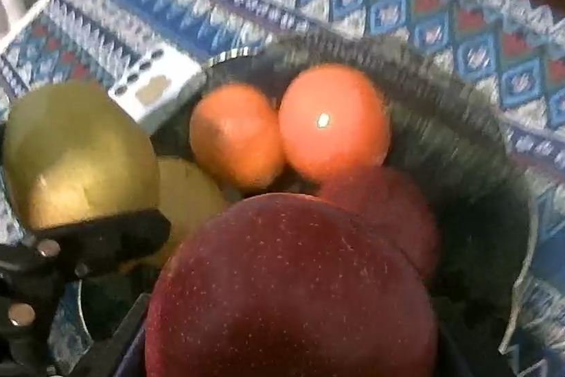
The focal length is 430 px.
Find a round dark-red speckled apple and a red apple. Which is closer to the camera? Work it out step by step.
Round dark-red speckled apple: pixel (293, 325), depth ≈ 7.9 cm
Red apple: pixel (380, 195), depth ≈ 17.3 cm
Depths: 7.9 < 17.3
Closer to the camera: round dark-red speckled apple
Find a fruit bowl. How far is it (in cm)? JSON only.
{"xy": [449, 145], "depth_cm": 20.6}
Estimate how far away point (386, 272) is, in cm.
8.8
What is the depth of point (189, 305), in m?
0.083
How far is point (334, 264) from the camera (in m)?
0.085
